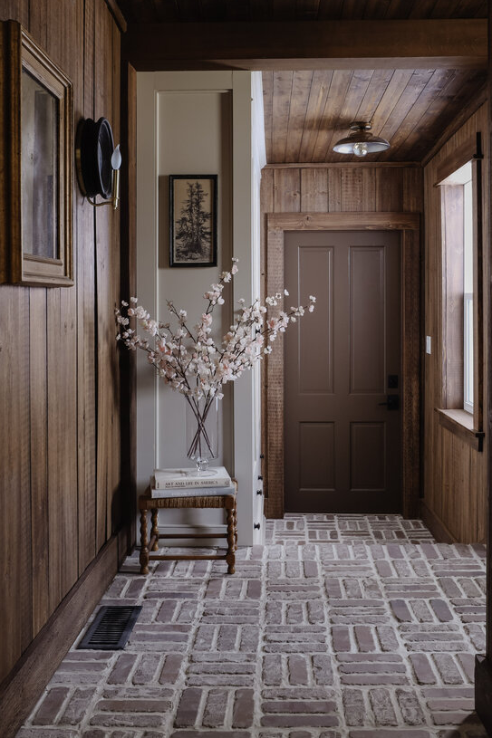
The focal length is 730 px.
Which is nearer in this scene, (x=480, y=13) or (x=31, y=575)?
(x=31, y=575)

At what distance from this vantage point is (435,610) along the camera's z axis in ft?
9.25

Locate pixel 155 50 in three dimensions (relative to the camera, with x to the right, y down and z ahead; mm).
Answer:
(-423, -1485, 3295)

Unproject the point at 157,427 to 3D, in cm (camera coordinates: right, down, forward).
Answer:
(-43, 28, 362)

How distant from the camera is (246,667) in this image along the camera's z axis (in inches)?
94.8

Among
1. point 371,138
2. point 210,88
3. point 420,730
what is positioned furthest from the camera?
point 371,138

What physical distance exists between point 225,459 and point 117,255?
1.13m

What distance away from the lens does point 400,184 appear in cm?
569

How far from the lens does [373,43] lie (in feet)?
10.5

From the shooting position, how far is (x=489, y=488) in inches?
79.9

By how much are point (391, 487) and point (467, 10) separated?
3783mm

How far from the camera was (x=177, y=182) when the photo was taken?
356 centimetres

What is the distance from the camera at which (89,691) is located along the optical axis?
2.30 metres

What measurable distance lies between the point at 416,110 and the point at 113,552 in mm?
3128

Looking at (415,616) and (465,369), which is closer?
(415,616)

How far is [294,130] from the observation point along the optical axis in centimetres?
481

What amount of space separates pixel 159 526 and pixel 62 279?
1.65 m

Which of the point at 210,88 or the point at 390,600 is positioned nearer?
the point at 390,600

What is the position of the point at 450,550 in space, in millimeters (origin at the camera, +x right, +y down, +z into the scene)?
(992, 872, 3551)

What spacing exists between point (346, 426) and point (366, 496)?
0.59 metres

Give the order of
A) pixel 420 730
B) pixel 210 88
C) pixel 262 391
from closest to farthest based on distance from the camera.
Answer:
pixel 420 730 → pixel 210 88 → pixel 262 391

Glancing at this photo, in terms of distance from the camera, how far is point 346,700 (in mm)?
2206

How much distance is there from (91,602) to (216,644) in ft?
1.85
